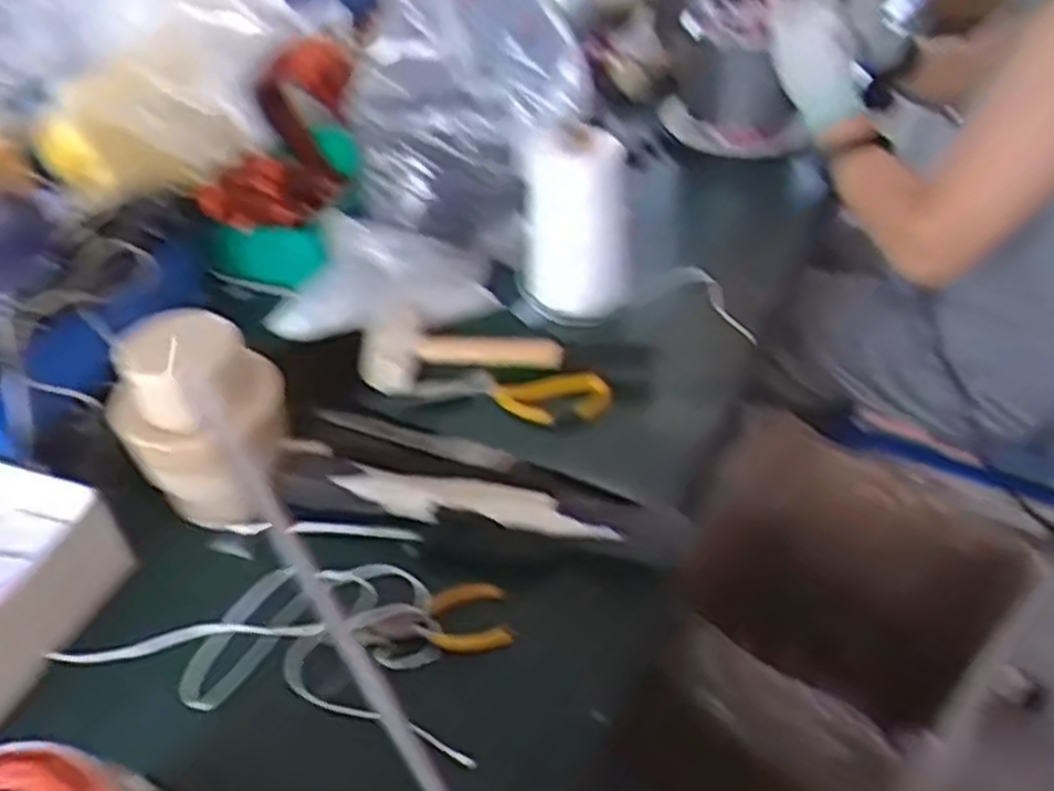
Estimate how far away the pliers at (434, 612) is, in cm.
57.8
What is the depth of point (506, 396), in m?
0.734
